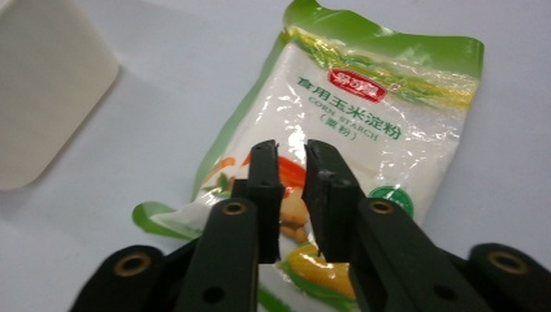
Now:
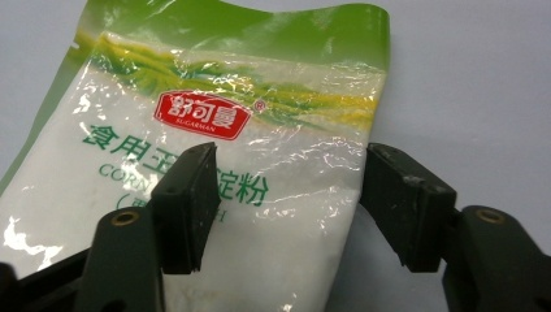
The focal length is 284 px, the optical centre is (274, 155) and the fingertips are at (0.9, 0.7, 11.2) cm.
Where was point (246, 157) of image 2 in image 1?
[386, 113]
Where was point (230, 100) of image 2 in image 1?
[374, 81]
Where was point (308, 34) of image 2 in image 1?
[430, 50]
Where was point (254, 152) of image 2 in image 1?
[391, 112]
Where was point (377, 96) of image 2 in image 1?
[472, 94]
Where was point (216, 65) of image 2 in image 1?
[367, 59]
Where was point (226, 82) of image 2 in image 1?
[373, 70]
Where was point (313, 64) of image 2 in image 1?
[432, 68]
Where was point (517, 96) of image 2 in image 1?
out of view
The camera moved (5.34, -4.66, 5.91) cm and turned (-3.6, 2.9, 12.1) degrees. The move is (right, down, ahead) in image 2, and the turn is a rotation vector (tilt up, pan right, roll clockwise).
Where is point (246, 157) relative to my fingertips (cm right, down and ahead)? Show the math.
In image 1: (386, 113)
Lens distortion: small
Corrected for the turn = (386, 113) rotated by (3.6, -2.9, -12.1) degrees = (358, 75)
Shift in x = 358 − 246 = 112 px
Pixels from centre = 358 − 274 = 84 px
Depth = (focal length × move right − pixels from centre × move ahead) / shift = (284 × 5.34 − 84 × 5.91) / 112 = (1516.56 − 496.44) / 112 = 1020.12 / 112 = 9.1 cm
Right of the camera = (x − centre x) × depth / focal length = (246 − 274) × 9.1 / 284 = -0.9 cm
Down from the camera = (y − centre y) × depth / focal length = (157 − 155) × 9.1 / 284 = 0.1 cm
From the fingertips = (right, down, depth) − fingertips = (-0.9, 0.1, 9.1) − (0.9, 0.7, 11.2) = (-1.8, -0.6, -2.1) cm
Is that point where the fingertips would close? maybe
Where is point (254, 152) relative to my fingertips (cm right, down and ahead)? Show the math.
In image 1: (391, 112)
Lens distortion: small
Corrected for the turn = (391, 112) rotated by (3.6, -2.9, -12.1) degrees = (363, 73)
Shift in x = 363 − 254 = 109 px
Pixels from centre = 363 − 274 = 89 px
Depth = (focal length × move right − pixels from centre × move ahead) / shift = (284 × 5.34 − 89 × 5.91) / 109 = (1516.56 − 525.99) / 109 = 990.57 / 109 = 9.1 cm
Right of the camera = (x − centre x) × depth / focal length = (254 − 274) × 9.1 / 284 = -0.6 cm
Down from the camera = (y − centre y) × depth / focal length = (152 − 155) × 9.1 / 284 = -0.1 cm
From the fingertips = (right, down, depth) − fingertips = (-0.6, -0.1, 9.1) − (0.9, 0.7, 11.2) = (-1.5, -0.8, -2.1) cm
Is that point where the fingertips would close? maybe
